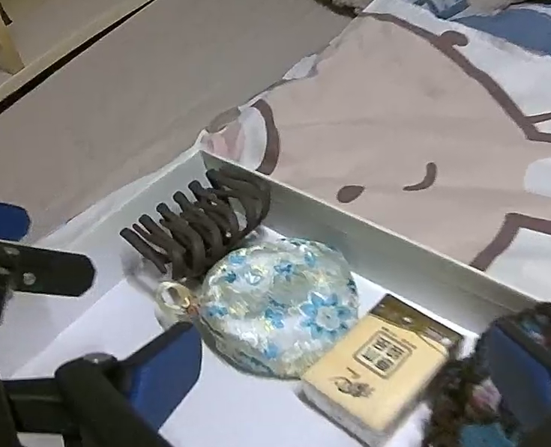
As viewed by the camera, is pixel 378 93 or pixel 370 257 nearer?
pixel 370 257

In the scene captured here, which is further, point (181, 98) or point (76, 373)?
point (181, 98)

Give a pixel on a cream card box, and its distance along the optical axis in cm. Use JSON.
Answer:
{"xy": [379, 373], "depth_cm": 27.6}

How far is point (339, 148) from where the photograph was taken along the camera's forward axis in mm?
450

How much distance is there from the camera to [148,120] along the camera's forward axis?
56.1cm

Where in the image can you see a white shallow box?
(398,231)

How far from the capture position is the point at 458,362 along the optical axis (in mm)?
278

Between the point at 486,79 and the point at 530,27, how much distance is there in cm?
8.3

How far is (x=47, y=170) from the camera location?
20.99 inches

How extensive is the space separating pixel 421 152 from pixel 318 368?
0.219 m

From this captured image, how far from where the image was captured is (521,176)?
15.21 inches

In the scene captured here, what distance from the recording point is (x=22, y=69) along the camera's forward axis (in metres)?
0.645

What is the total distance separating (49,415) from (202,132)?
0.410 meters

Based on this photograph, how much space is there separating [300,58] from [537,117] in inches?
10.67

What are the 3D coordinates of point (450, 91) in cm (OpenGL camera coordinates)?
(15.2, 11.6, -46.4)

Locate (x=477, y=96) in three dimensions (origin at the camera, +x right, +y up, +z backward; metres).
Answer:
(0.174, 0.110, -0.452)

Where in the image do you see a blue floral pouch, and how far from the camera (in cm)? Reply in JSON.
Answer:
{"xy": [282, 314], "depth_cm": 31.5}

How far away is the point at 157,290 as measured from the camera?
38.3cm

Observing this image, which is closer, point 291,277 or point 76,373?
point 76,373

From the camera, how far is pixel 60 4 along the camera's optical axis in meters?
0.790
